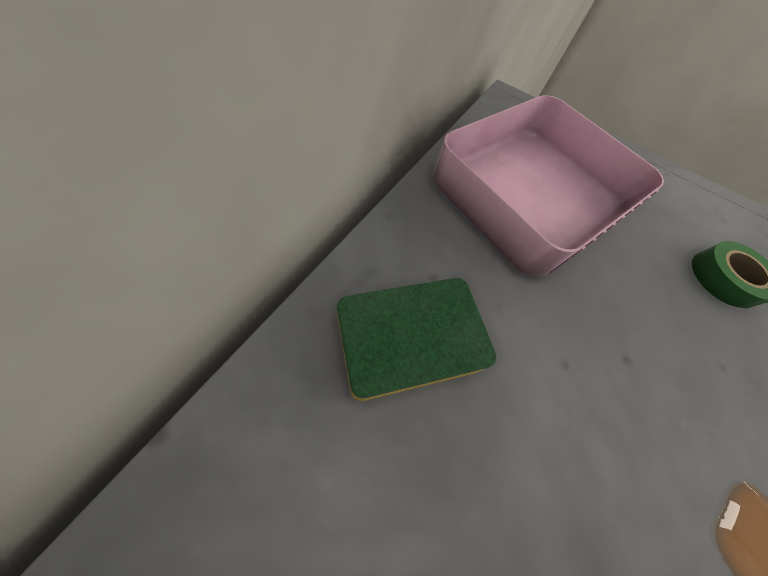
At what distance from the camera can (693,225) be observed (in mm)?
299

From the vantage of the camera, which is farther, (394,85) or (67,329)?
(394,85)

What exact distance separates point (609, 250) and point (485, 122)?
0.17 metres

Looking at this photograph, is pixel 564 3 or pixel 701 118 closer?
pixel 564 3

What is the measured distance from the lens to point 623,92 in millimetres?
1238

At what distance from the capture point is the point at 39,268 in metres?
0.09

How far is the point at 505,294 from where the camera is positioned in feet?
0.76

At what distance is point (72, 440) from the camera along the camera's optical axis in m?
0.13

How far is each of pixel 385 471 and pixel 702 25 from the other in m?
1.79

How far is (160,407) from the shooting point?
0.578ft

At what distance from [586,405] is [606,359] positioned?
0.147 feet

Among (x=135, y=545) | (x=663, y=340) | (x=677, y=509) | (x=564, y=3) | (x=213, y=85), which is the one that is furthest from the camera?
(x=564, y=3)

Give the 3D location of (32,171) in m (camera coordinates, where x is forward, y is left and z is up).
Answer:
(0.072, 0.093, 0.031)

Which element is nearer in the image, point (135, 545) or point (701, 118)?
point (135, 545)

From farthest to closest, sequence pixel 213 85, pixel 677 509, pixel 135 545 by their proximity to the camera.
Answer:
pixel 677 509, pixel 135 545, pixel 213 85

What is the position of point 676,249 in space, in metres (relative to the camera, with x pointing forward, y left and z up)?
(0.279, -0.300, 0.039)

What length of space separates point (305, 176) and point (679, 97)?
5.877ft

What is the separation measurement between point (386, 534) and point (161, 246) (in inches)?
7.38

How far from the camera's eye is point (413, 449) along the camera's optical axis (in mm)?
174

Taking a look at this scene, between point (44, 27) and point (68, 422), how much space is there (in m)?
0.15

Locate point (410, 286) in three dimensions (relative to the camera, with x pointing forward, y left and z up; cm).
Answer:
(18.9, -1.8, 0.1)

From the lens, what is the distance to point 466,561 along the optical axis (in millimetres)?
153

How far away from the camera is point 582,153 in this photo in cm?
30.2
